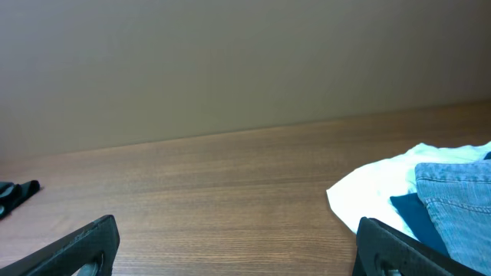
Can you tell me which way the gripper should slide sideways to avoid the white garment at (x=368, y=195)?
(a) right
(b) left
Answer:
(b) left
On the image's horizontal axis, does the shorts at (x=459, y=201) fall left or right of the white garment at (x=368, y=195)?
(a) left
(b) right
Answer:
(b) right
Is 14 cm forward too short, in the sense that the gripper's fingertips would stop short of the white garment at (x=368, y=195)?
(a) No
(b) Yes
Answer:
(b) Yes
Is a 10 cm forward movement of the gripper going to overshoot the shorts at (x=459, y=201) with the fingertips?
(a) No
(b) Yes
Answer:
(a) No
